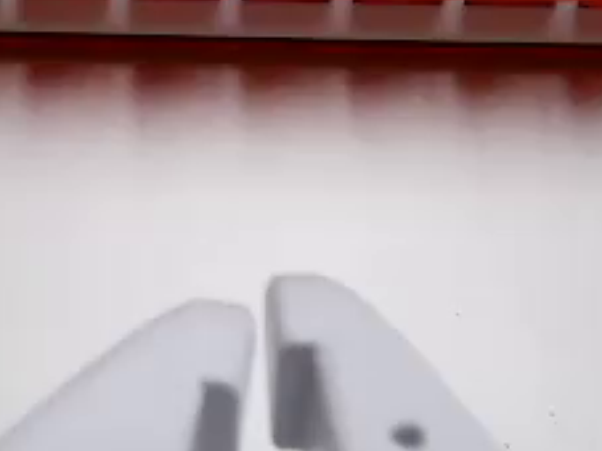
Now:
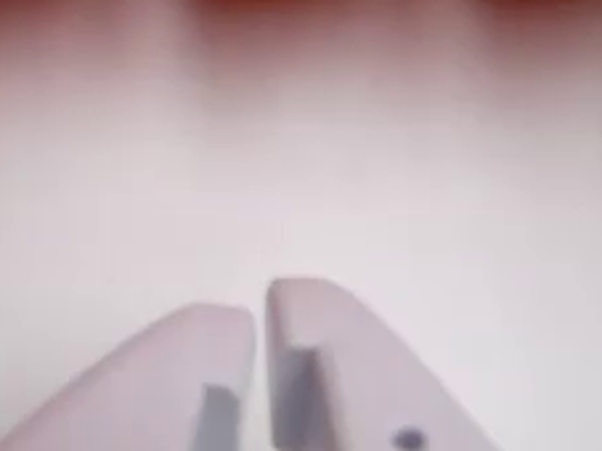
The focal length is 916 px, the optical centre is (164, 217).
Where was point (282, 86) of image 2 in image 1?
[276, 111]
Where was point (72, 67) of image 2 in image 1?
[200, 104]
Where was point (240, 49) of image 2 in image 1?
[260, 99]
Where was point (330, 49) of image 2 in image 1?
[293, 100]
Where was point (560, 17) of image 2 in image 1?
[380, 90]
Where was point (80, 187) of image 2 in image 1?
[203, 142]
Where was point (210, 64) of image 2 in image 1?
[249, 104]
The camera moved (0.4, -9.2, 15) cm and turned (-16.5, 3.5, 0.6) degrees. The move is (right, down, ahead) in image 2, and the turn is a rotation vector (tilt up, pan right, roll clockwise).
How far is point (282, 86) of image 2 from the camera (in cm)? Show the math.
Match in image 1: (276, 111)
Lens distortion: small
With the camera's turn undone = (276, 111) rotated by (16.5, -3.5, -0.6) degrees = (223, -173)
Disparity in y = -173 - 86 = -259 px
Pixels from centre = -173 - 217 = -390 px
Depth = (focal length * move down - pixels from centre * move ahead) / disparity = (916 * (-9.2) - (-390) * 15) / (-259) = (-8427.2 - (-5850)) / (-259) = -2577.2 / (-259) = 10.0 cm
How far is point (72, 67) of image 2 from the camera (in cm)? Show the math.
Match in image 1: (200, 104)
Lens distortion: small
With the camera's turn undone = (200, 104) rotated by (16.5, -3.5, -0.6) degrees = (142, -182)
Disparity in y = -182 - 67 = -249 px
Pixels from centre = -182 - 217 = -399 px
Depth = (focal length * move down - pixels from centre * move ahead) / disparity = (916 * (-9.2) - (-399) * 15) / (-249) = (-8427.2 - (-5985)) / (-249) = -2442.2 / (-249) = 9.8 cm
